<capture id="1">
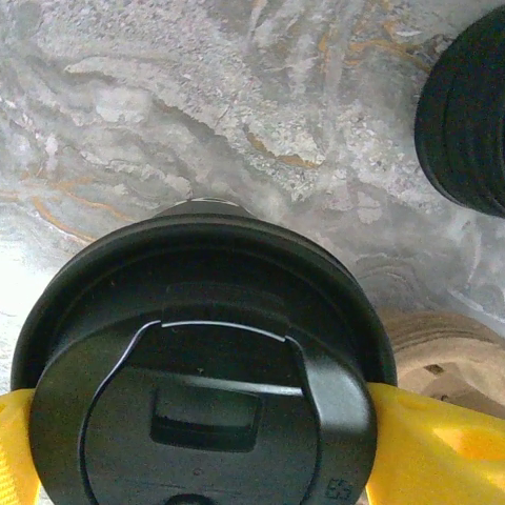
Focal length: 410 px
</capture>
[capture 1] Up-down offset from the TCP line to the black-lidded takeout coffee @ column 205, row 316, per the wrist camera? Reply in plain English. In the gripper's own frame, the black-lidded takeout coffee @ column 205, row 316's up/down displacement from the approach line is 3.0 cm up.
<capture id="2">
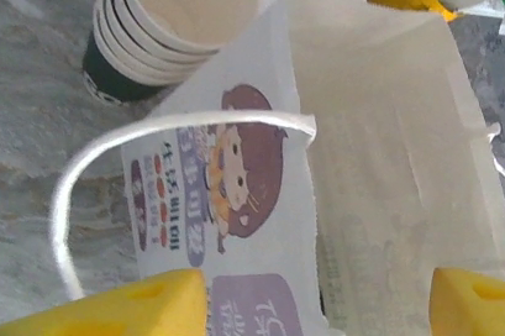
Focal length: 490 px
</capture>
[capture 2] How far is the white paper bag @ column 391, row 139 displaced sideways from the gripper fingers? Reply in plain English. The left/right displacement of the white paper bag @ column 391, row 139 relative to the tool tip is 4.8 cm right.
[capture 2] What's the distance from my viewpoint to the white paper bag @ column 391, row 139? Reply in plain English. Seen from the camera, the white paper bag @ column 391, row 139 lies at a depth of 31.2 cm.
